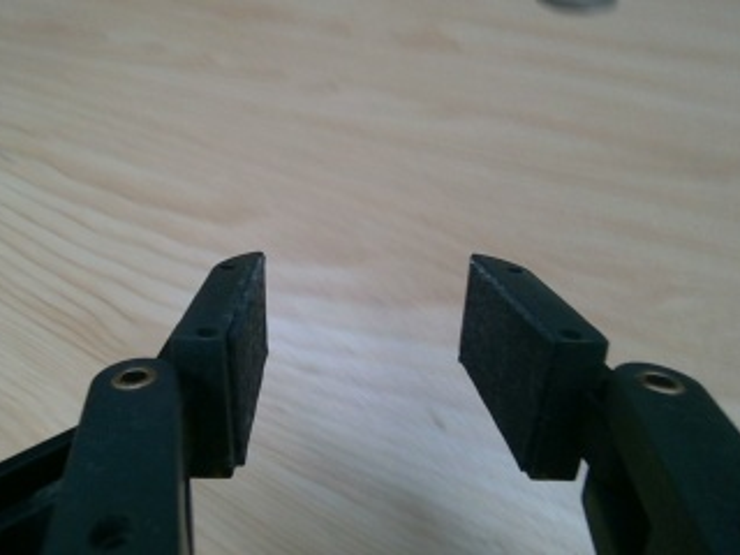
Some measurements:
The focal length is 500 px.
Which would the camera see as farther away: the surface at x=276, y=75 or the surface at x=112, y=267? The farther one is the surface at x=276, y=75.
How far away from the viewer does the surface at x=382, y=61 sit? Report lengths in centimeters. Around 28.0cm.
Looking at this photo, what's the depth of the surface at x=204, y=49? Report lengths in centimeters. 29.1cm, roughly.
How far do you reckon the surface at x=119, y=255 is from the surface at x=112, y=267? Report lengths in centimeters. Just about 0.6cm.
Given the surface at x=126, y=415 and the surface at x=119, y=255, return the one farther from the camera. The surface at x=119, y=255, I'd say.
